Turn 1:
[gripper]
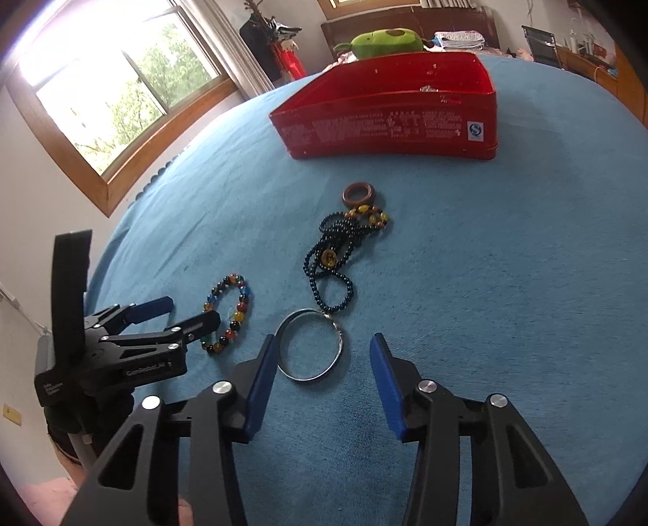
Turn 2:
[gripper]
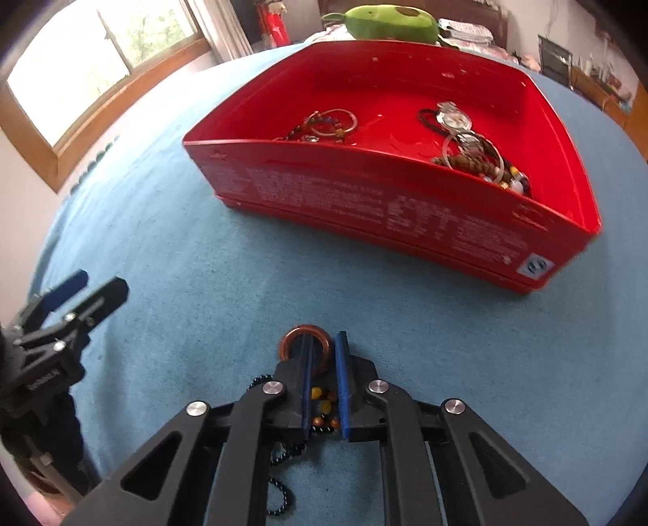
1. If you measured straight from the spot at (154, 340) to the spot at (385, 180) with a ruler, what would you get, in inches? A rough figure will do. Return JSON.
{"estimate_in": 7}
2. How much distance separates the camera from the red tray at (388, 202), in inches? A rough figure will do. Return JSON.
{"estimate_in": 4}
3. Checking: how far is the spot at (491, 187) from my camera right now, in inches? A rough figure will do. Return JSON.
{"estimate_in": 3}
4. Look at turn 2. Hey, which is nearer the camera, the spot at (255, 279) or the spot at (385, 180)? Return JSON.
{"estimate": "spot at (385, 180)"}
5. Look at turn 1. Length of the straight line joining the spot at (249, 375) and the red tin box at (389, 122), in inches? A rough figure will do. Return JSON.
{"estimate_in": 9}
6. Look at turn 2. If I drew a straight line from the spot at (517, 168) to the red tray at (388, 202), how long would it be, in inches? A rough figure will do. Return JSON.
{"estimate_in": 6}
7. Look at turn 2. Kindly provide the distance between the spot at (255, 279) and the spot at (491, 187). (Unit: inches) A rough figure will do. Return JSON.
{"estimate_in": 5}
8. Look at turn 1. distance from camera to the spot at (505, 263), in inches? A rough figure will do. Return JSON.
{"estimate_in": 5}
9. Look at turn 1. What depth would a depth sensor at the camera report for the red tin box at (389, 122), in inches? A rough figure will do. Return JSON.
{"estimate_in": 8}
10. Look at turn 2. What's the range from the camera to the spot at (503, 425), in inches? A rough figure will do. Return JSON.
{"estimate_in": 3}
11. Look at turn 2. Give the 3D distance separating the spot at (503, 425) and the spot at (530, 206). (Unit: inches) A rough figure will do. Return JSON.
{"estimate_in": 4}
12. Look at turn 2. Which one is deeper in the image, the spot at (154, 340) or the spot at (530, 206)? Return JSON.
{"estimate": "spot at (154, 340)"}
